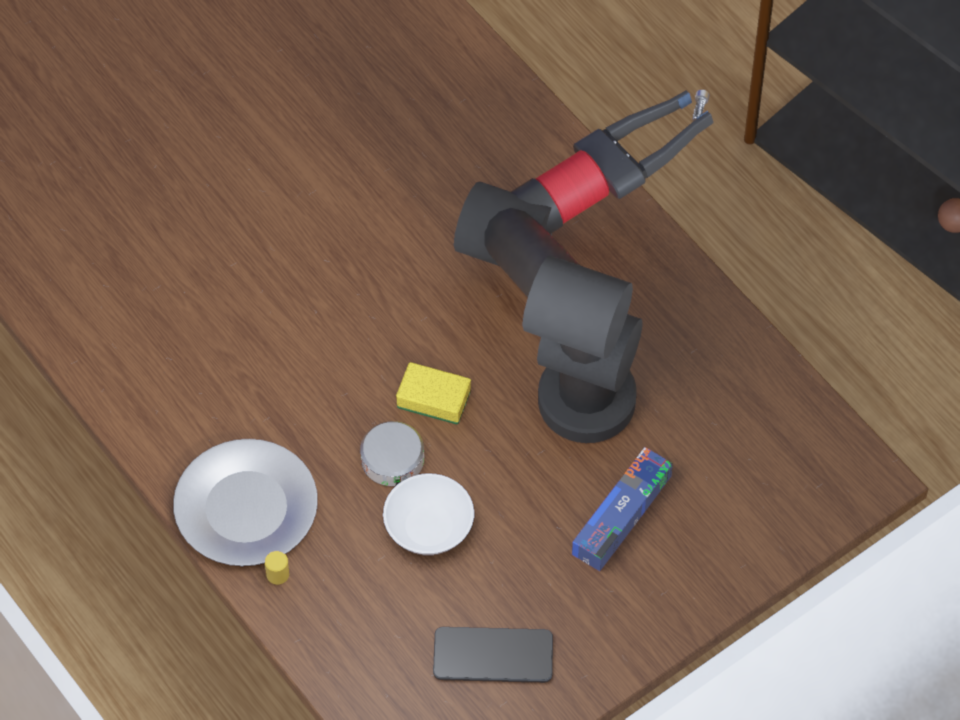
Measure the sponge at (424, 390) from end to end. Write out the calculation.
Physical span ≈ 9.3 cm
Edges: (401, 384), (466, 402)
Apparent span = sqrt((466 - 401)^2 + (402 - 384)^2) = 67 px
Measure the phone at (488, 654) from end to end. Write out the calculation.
Physical span ≈ 15.3 cm
Edges: (434, 653), (552, 656)
Apparent span = sqrt((552 - 434)^2 + (656 - 653)^2) = 118 px
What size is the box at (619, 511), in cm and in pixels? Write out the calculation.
Physical span ≈ 17.9 cm
Edges: (583, 560), (661, 457)
Apparent span = sqrt((661 - 583)^2 + (560 - 457)^2) = 129 px
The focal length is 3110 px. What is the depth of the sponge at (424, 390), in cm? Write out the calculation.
Distance = focal length * physical span / apparent span = 3110 * 9.3 / 67 = 431.7 cm
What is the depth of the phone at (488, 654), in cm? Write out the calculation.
Distance = focal length * physical span / apparent span = 3110 * 15.3 / 118 = 403.2 cm
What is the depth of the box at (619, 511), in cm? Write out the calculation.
Distance = focal length * physical span / apparent span = 3110 * 17.9 / 129 = 431.5 cm
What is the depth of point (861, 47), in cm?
503.4
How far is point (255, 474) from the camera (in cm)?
416.4
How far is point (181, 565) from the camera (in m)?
4.869
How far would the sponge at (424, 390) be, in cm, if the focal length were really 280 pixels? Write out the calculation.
Distance = focal length * physical span / apparent span = 280 * 9.3 / 67 = 38.9 cm
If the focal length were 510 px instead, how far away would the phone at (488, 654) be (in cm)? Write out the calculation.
Distance = focal length * physical span / apparent span = 510 * 15.3 / 118 = 66.1 cm
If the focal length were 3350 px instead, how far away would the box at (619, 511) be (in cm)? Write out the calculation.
Distance = focal length * physical span / apparent span = 3350 * 17.9 / 129 = 464.8 cm
